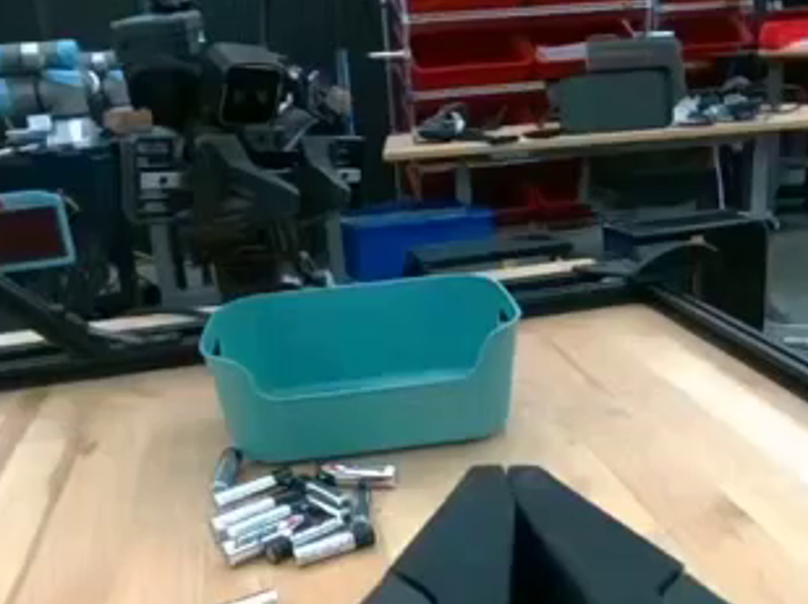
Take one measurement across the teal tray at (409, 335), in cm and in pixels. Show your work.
Real size ≈ 18.6 cm
Edges: (217, 385), (513, 353)
Size in the image = √((513 - 217)² + (385 - 353)²) = 298 px
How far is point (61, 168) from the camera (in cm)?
241.9
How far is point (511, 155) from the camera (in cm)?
315.7
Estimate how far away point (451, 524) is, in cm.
8.5
